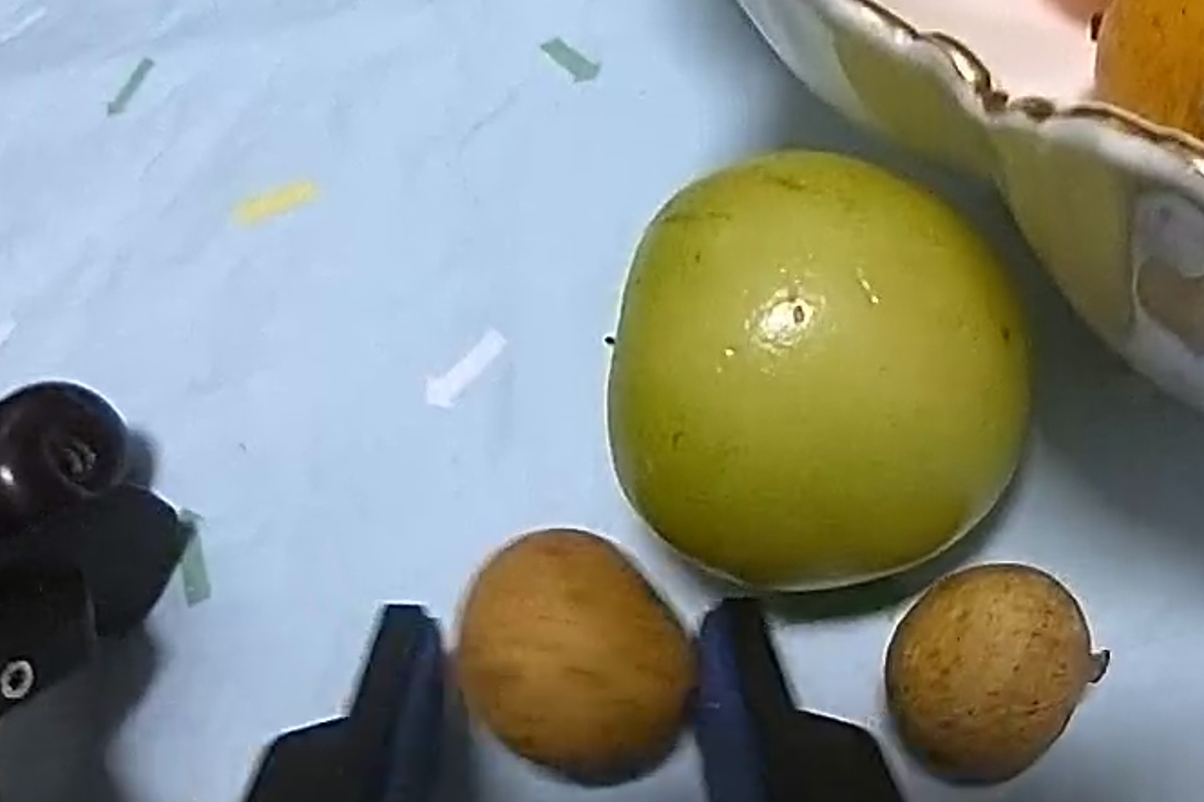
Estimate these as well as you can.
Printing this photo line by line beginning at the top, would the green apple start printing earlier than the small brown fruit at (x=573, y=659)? yes
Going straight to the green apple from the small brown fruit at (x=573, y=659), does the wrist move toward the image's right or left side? right
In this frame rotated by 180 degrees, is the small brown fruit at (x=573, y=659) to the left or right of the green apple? right
